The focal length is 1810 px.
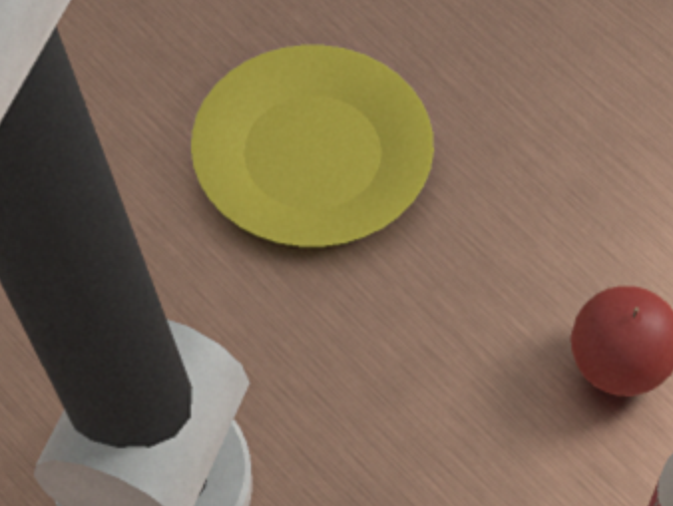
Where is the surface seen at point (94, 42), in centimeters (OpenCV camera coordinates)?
(-20.3, -17.6, 152.9)

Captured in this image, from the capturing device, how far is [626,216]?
144.6cm

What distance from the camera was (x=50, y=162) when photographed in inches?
36.52

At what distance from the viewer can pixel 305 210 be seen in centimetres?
144.1

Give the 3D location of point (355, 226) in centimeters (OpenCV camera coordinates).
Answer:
(1.5, -2.1, 142.2)

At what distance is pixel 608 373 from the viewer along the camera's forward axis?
4.317 feet

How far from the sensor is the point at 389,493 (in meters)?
1.322

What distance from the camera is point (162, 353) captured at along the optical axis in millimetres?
1121

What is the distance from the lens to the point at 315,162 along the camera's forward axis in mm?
1464

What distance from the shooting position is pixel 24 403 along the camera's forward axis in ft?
4.451

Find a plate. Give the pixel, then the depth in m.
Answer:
(311, 146), 1.472 m
